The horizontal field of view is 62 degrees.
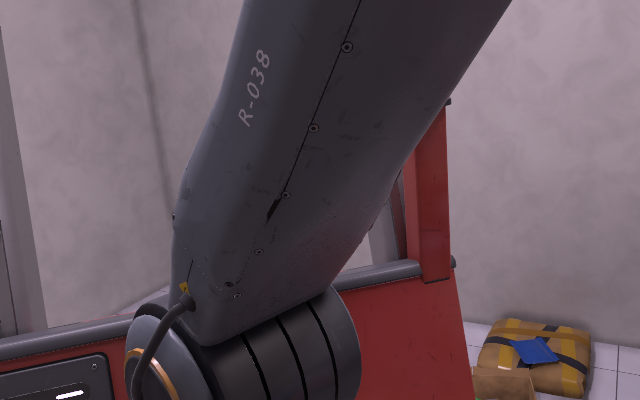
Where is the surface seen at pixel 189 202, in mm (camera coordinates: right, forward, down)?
(-62, 253, 1)

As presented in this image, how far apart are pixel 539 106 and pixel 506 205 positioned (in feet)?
1.282

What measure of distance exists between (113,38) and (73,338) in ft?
8.154

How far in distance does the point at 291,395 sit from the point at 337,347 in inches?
1.71

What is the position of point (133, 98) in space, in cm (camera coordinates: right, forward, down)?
(-94.6, 272.4, -51.5)

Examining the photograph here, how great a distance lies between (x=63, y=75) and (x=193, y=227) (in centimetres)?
245.1

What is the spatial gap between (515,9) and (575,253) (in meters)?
0.910

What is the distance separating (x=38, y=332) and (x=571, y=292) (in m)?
1.999

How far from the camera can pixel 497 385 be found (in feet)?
5.674

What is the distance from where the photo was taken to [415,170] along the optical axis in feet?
1.570

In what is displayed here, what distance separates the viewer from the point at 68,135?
2417 millimetres

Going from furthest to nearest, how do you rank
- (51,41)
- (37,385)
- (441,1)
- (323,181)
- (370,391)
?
1. (51,41)
2. (370,391)
3. (37,385)
4. (323,181)
5. (441,1)

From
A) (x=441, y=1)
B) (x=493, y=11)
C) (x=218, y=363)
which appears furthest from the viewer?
(x=218, y=363)

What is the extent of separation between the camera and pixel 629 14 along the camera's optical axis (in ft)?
5.631

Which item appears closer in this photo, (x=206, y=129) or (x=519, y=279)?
(x=206, y=129)

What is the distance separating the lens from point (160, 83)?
2.769m

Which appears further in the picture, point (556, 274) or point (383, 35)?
point (556, 274)

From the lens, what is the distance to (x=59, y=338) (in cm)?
42.6

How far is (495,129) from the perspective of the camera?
2.013 meters

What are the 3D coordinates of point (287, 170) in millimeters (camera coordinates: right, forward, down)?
(-13, 213, -12)

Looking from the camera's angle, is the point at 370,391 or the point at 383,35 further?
the point at 370,391

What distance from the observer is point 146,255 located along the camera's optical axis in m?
2.844

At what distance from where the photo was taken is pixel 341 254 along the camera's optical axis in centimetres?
30.6
